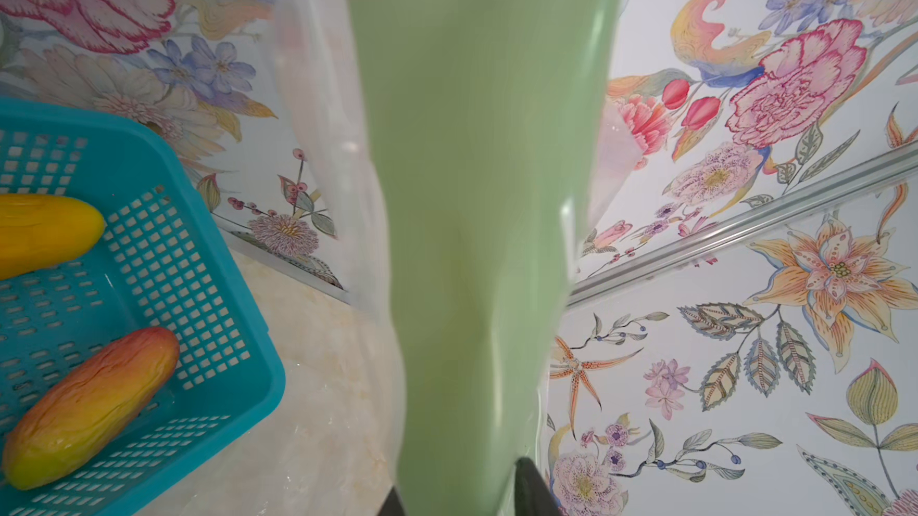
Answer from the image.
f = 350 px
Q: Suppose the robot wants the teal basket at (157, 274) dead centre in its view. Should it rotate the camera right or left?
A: Left
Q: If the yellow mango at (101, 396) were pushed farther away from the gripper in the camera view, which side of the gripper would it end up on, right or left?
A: Left
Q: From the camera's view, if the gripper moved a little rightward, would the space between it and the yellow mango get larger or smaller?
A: Larger
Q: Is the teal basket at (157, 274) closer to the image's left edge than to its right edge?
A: Yes
